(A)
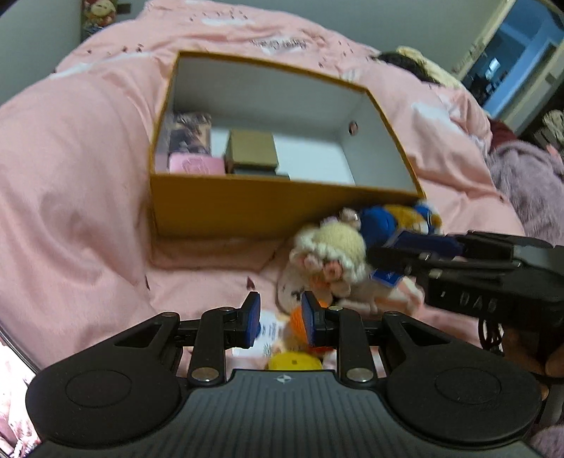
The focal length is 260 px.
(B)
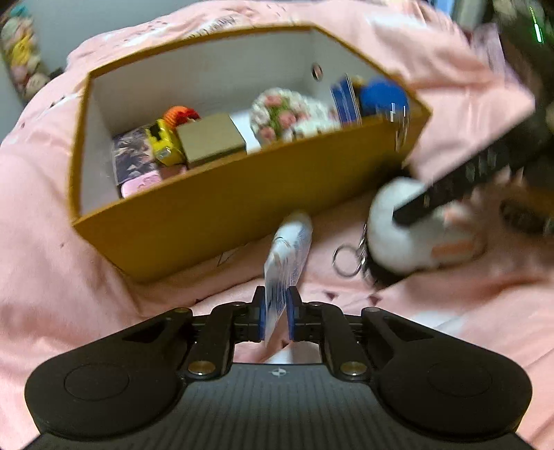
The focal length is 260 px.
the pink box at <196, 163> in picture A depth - 30 cm.
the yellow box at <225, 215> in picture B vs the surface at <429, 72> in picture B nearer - The yellow box at <225, 215> in picture B.
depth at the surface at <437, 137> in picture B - 26 cm.
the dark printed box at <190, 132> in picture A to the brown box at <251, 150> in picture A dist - 9 cm.
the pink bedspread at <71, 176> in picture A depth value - 13 cm.
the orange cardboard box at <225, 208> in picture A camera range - 23 cm.
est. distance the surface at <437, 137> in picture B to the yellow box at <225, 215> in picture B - 26 cm.
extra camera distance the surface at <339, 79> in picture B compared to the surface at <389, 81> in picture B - 7 cm.
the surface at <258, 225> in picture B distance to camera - 24 cm.
